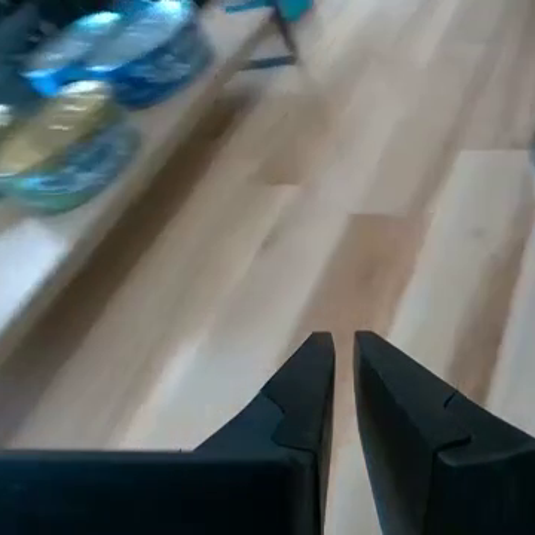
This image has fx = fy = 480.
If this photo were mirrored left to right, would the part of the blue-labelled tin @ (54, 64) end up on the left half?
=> no
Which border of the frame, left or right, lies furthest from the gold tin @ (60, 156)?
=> right
